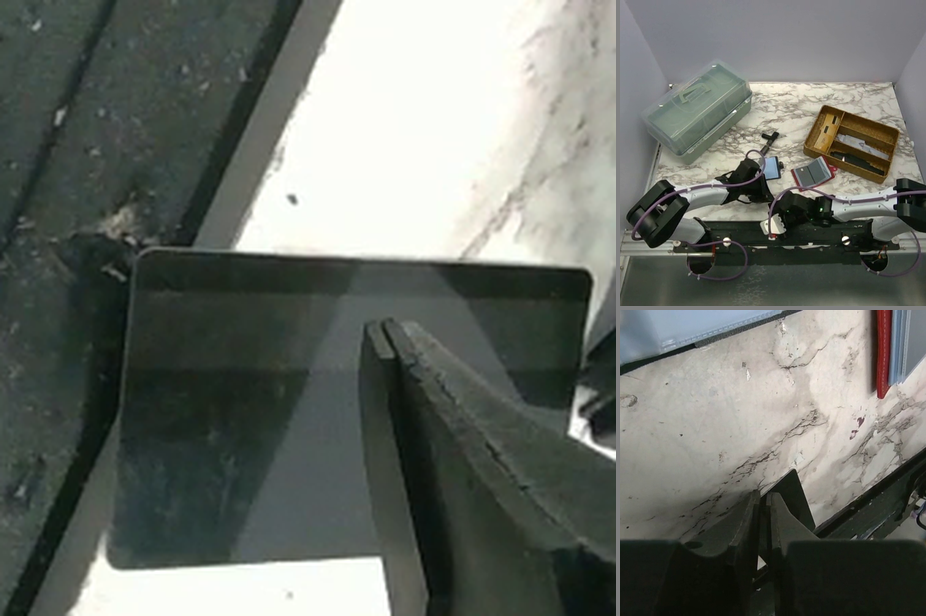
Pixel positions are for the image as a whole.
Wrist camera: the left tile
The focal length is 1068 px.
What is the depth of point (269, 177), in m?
0.170
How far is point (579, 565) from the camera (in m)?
0.066
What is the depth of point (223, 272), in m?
0.169
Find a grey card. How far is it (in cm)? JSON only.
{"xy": [278, 443], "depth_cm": 17.7}
